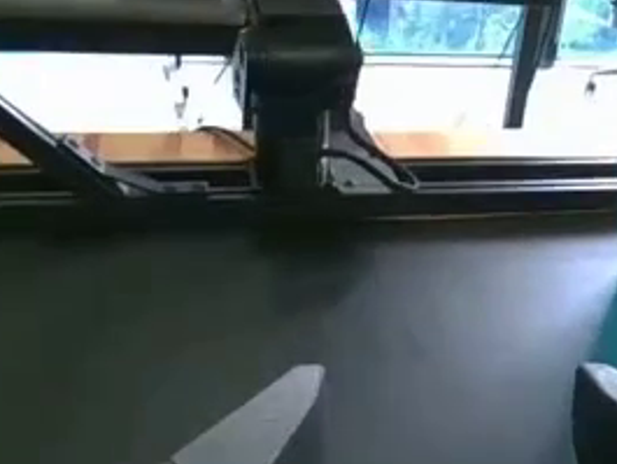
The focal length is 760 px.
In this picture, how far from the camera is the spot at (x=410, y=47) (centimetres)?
351.1
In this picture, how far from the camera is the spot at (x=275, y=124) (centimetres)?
55.7
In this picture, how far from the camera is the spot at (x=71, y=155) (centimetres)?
55.3
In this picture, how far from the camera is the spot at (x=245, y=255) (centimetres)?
54.7
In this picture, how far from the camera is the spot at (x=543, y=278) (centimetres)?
53.1
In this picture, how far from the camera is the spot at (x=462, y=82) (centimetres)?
336.3
